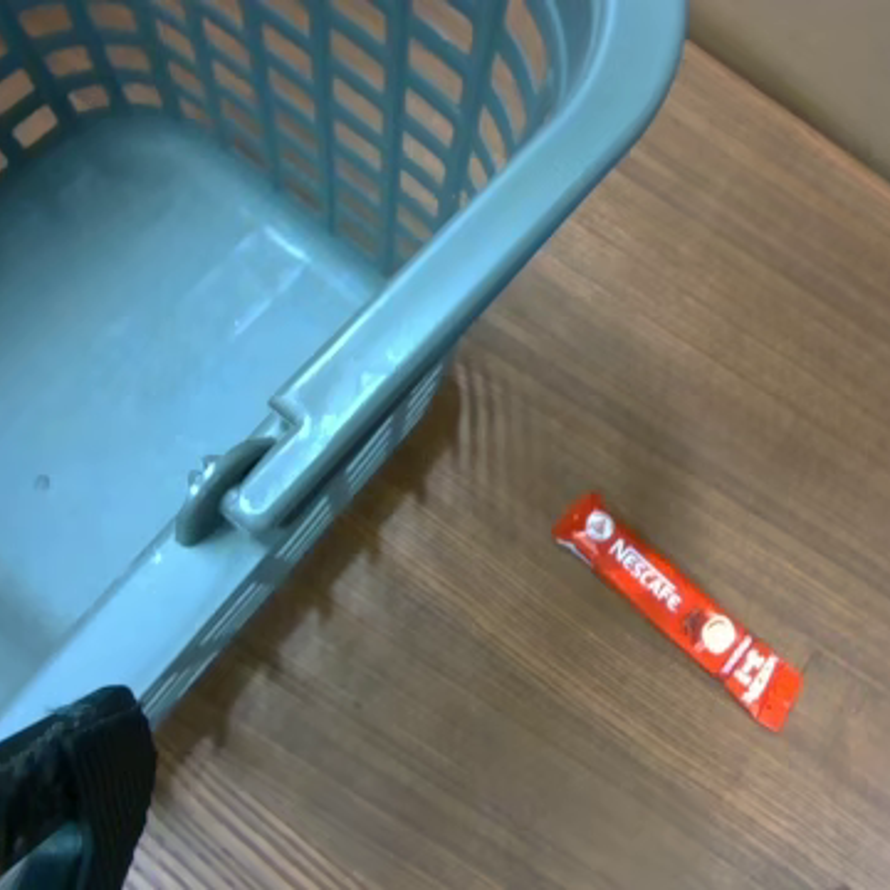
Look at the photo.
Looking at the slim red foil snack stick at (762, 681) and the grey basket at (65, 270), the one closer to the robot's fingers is the slim red foil snack stick.
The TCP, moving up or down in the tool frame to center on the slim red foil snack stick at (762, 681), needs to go 8.8 inches down.
